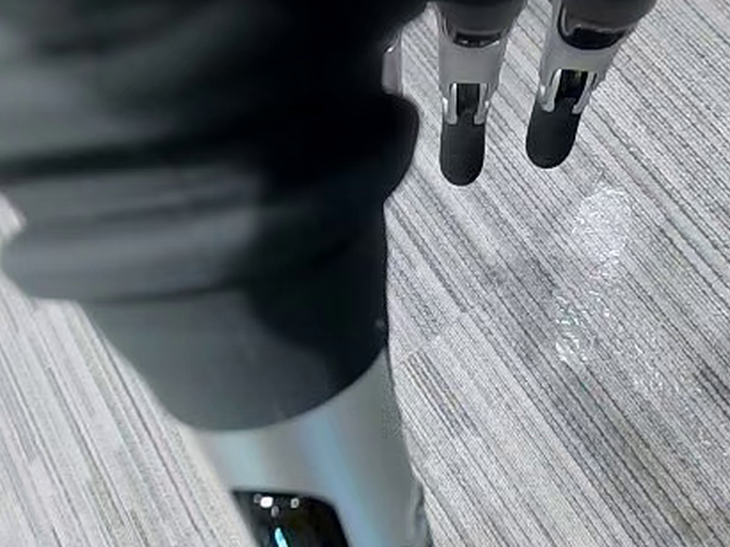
What is the depth value of the point at column 253, row 466 (centimeters)? Round it. Write numbers in words.

Six centimetres

Need the closer of the point at column 661, row 228 and the point at column 52, row 338 to the camera.

The point at column 661, row 228

Could you estimate how far the point at column 555, row 524 is from the camera (centimeters)? Round it. Write numbers in words.

Fifty-five centimetres

What depth would a depth sensor at the camera report for the point at column 400, row 455 (centimeters)? Round it. Write numbers in words.

Seven centimetres

Am I right that the point at column 491, row 540 is closer to the camera than the point at column 77, row 439, or not?

Yes

Now find how far the point at column 491, row 540 is from the point at column 400, row 455. In centimeters, please. Round it. Write numbers in words.

Fifty-eight centimetres

What is the direct line distance between the point at column 661, row 228 and the point at column 253, row 466 (centimeters)? Round it. Write numbers in words.

Fifty-seven centimetres

I need the actual distance from the point at column 77, row 439 to the point at column 52, row 338, not the on-screen one. In centimeters, please. Round it. Write numbers in words.

Seventeen centimetres

